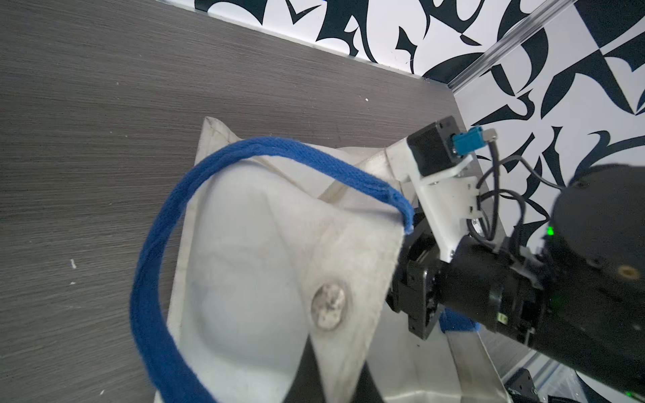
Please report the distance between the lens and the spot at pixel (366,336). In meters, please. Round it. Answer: The spot at pixel (366,336) appears at a camera distance of 0.07 m.
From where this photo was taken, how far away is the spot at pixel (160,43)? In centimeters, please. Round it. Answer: In camera coordinates, the spot at pixel (160,43) has a depth of 35 cm.
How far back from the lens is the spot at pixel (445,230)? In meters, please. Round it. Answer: The distance between the lens and the spot at pixel (445,230) is 0.17 m.
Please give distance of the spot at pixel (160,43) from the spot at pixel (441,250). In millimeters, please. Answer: The vector from the spot at pixel (160,43) to the spot at pixel (441,250) has a length of 463 mm.
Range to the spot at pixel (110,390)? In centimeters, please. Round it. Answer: Looking through the camera, the spot at pixel (110,390) is about 22 cm away.
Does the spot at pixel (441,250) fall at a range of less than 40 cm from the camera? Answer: yes
